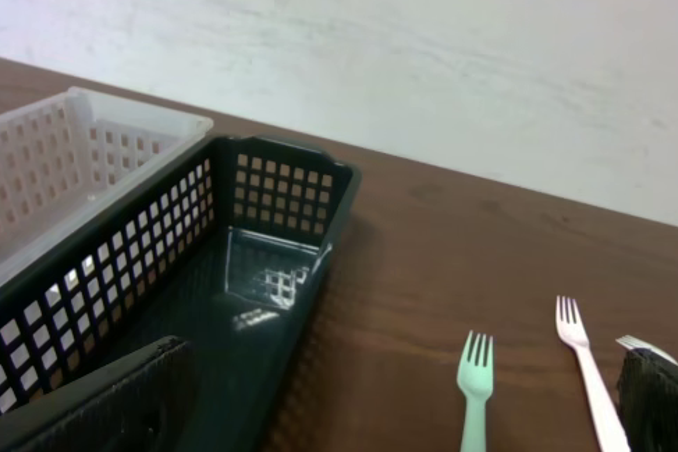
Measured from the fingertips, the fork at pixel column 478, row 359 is 254 millimetres away.
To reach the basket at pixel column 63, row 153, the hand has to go left.
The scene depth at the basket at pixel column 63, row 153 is 354 millimetres.
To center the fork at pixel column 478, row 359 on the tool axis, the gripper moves 53 millimetres right and 164 millimetres down.
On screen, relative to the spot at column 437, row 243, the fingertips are lower.
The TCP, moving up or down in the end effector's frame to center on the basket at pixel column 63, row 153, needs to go 33 millimetres down.
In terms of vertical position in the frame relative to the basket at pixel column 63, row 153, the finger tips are further down.
